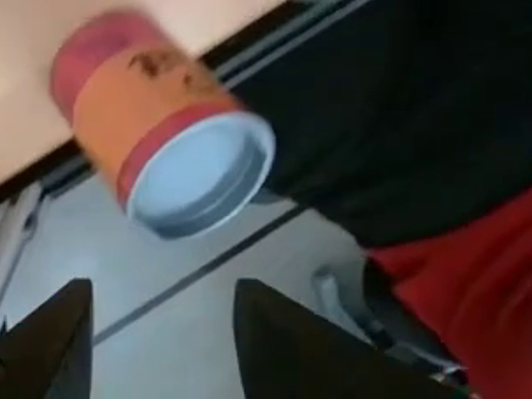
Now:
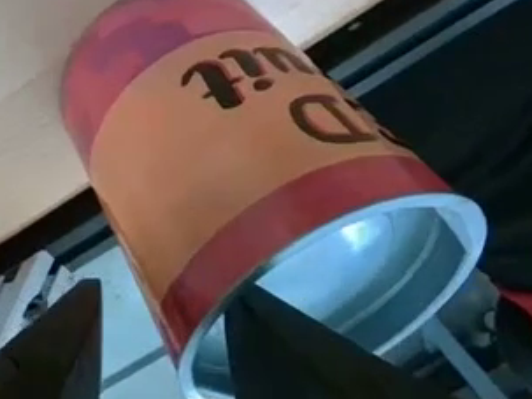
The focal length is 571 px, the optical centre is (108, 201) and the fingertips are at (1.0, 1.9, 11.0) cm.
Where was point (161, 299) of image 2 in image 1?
[116, 175]
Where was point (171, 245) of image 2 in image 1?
[125, 142]
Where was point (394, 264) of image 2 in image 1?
[234, 170]
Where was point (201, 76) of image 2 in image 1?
[139, 61]
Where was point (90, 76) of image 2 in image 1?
[75, 62]
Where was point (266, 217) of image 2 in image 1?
[166, 124]
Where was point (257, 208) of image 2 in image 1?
[163, 122]
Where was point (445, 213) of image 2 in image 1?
[253, 132]
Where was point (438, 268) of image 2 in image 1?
[254, 168]
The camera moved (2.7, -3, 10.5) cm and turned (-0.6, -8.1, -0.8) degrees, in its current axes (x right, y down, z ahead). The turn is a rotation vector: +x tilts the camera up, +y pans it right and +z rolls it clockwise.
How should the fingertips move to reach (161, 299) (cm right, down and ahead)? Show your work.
Same point in image 1: (116, 175)
Lens distortion: small
Without the rotation = (116, 175) rotated by (0.6, 8.1, 0.8) degrees = (198, 169)
Disparity in y = 169 - 299 = -130 px
Pixels from centre = 169 - 201 = -32 px
Depth = (focal length · move down - pixels from centre · move ahead) / disparity = (571 · (-3) - (-32) · 10.5) / (-130) = (-1713 - (-336)) / (-130) = -1377 / (-130) = 10.6 cm
Right of the camera = (x - centre x) · depth / focal length = (161 - 108) · 10.6 / 571 = 1.0 cm
Down from the camera = (y - centre y) · depth / focal length = (299 - 201) · 10.6 / 571 = 1.8 cm
Offset = (right, down, depth) - fingertips = (1.0, 1.8, 10.6) - (1.0, 1.9, 11.0) = (0.0, -0.1, -0.4) cm
If I closed now, would that point be between the fingertips? yes
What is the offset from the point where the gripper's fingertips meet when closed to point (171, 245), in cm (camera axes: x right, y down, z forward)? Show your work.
Same point in image 1: (125, 142)
Lens distortion: small
Without the rotation = (125, 142) rotated by (0.6, 8.1, 0.8) degrees = (208, 136)
Disparity in y = 136 - 245 = -109 px
Pixels from centre = 136 - 201 = -65 px
Depth = (focal length · move down - pixels from centre · move ahead) / disparity = (571 · (-3) - (-65) · 10.5) / (-109) = (-1713 - (-682.5)) / (-109) = -1030.5 / (-109) = 9.5 cm
Right of the camera = (x - centre x) · depth / focal length = (171 - 108) · 9.5 / 571 = 1.0 cm
Down from the camera = (y - centre y) · depth / focal length = (245 - 201) · 9.5 / 571 = 0.7 cm
Offset = (right, down, depth) - fingertips = (1.0, 0.7, 9.5) - (1.0, 1.9, 11.0) = (0.0, -1.2, -1.5) cm
If I closed now, would that point be between the fingertips? maybe
